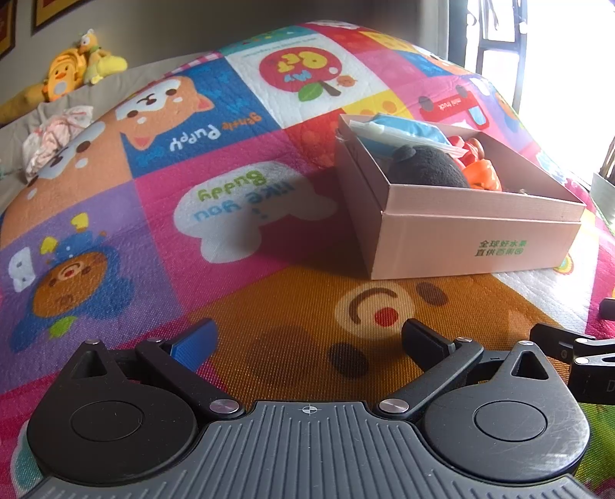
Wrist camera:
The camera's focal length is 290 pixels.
From the look of it, the spot at pixel (494, 146) is 28.0 cm from the camera.
The camera sees the spot at pixel (367, 364) at a depth of 14.2 cm.
Ranking the spot at pixel (341, 83) and the spot at pixel (272, 179) by depth, the farther comes out as the spot at pixel (341, 83).
From the camera's viewpoint, the farther of the spot at pixel (329, 39) and the spot at pixel (309, 406) is the spot at pixel (329, 39).
In this image, the depth of the spot at pixel (299, 51) is roughly 40.2 cm.
Taking depth into account, the spot at pixel (329, 39) and the spot at pixel (367, 364) are 53.3 cm apart.
